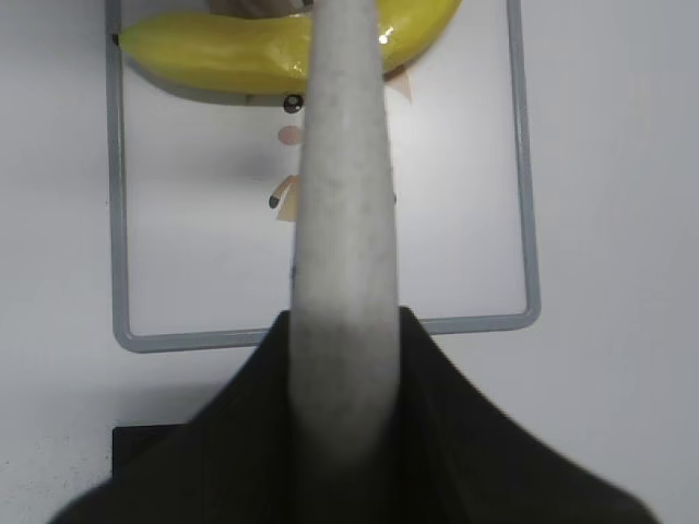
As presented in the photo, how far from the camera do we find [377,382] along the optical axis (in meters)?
0.09

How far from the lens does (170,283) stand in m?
0.27

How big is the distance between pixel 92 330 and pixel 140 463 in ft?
0.76

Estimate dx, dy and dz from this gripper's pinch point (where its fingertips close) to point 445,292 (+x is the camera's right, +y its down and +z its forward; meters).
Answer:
(0.050, 0.001, 0.160)

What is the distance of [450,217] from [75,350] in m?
0.20

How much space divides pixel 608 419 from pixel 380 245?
0.835ft

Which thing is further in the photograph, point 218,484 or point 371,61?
point 371,61

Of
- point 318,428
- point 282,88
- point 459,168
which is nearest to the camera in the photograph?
point 318,428

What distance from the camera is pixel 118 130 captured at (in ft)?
0.91

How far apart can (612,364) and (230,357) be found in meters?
0.20

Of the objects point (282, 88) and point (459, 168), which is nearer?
point (282, 88)

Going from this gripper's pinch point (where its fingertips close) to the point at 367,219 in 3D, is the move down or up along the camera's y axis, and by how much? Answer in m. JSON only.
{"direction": "up", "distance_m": 0.029}

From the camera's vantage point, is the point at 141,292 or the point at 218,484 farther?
the point at 141,292

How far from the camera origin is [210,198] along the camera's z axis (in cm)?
27.5

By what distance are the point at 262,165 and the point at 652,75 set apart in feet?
0.72

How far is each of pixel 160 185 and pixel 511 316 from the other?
0.19 metres

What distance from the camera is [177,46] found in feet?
0.81

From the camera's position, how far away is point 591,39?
0.30m

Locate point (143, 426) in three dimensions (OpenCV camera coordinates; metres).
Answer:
(-0.104, 0.092, 0.271)

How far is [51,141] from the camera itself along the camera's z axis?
10.85 inches

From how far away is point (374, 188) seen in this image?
9.3 cm

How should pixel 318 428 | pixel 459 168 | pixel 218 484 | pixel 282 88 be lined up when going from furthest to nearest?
1. pixel 459 168
2. pixel 282 88
3. pixel 318 428
4. pixel 218 484

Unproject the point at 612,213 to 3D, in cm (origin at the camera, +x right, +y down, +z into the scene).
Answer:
(14.2, -1.6, 29.4)

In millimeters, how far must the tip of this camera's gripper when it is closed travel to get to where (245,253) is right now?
164

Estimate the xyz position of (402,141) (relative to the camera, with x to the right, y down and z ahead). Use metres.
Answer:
(0.027, -0.053, 0.284)

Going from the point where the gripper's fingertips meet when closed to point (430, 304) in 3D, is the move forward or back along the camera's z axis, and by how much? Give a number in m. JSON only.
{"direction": "forward", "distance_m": 0.159}

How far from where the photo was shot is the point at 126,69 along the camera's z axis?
27.7cm
